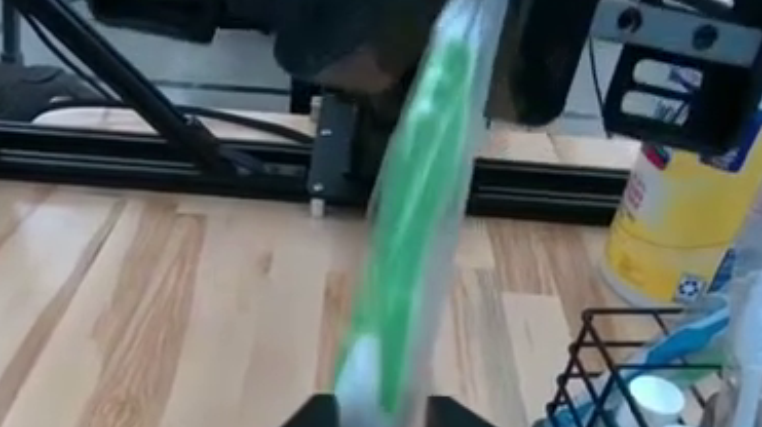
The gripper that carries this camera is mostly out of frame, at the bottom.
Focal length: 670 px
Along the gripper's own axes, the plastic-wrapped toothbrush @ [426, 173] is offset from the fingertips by 7 mm right, 39 mm up and 11 mm forward.
